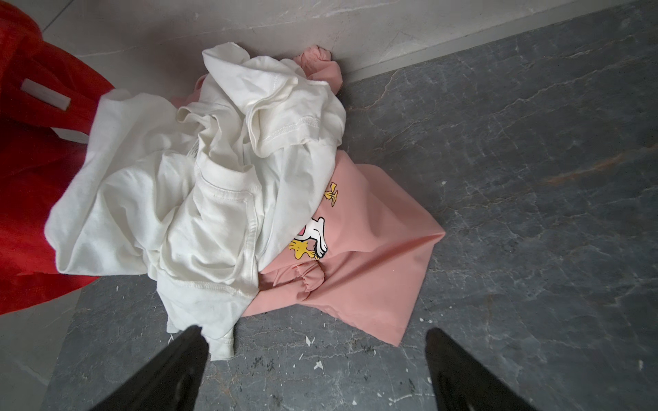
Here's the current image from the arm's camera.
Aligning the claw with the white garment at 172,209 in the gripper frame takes 14.8 centimeters to the left and 2.5 centimeters down.
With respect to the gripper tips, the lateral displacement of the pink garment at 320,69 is 1.0 centimeters to the right.
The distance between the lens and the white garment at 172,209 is 24.1 centimeters.
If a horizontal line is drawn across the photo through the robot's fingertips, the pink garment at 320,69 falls above it.
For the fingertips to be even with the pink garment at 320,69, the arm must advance 30.0 centimeters.
